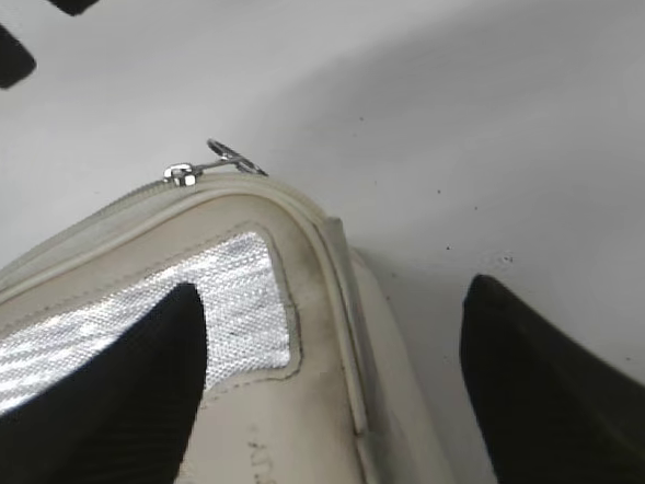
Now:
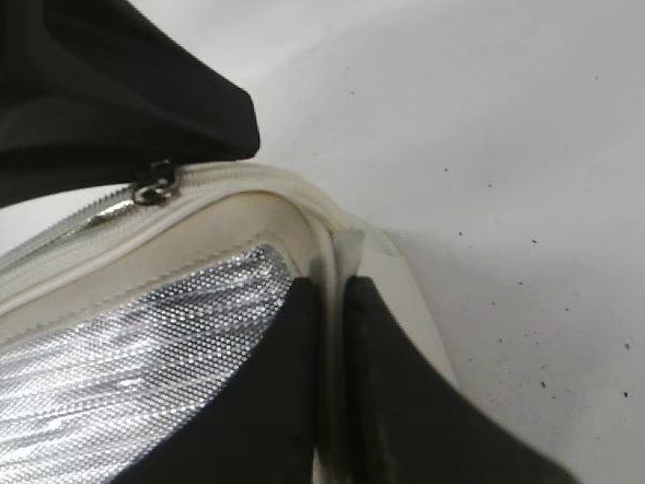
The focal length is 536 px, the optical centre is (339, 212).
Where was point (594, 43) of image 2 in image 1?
[583, 92]
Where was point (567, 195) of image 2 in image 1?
[550, 222]
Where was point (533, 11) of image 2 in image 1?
[533, 59]
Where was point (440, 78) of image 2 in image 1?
[447, 108]
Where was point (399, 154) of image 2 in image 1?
[404, 172]
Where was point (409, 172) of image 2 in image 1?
[412, 188]
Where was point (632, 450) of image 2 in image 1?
hidden
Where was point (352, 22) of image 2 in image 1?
[373, 50]
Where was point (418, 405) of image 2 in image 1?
on the gripper
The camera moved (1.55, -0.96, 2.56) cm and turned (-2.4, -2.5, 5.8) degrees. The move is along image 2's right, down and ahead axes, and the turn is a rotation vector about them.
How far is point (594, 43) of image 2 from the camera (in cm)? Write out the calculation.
Match in image 1: (583, 92)
Lens distortion: small
With the camera's turn undone = (583, 92) rotated by (2.4, 2.5, -5.8) degrees = (600, 39)
Parallax in x = 600 - 594 = 6 px, too small to triangulate
Depth: about 23.3 cm
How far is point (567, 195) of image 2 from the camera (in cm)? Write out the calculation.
Match in image 1: (550, 222)
Lens distortion: small
With the camera's turn undone = (550, 222) rotated by (2.4, 2.5, -5.8) degrees = (576, 177)
Parallax in y = 177 - 195 = -18 px
Pixels from centre = 177 - 212 = -35 px
Depth = (focal length * move down - pixels from centre * move ahead) / parallax = (536 * (-0.96) - (-35) * 2.56) / (-18) = (-514.56 - (-89.6)) / (-18) = -424.96 / (-18) = 23.6 cm
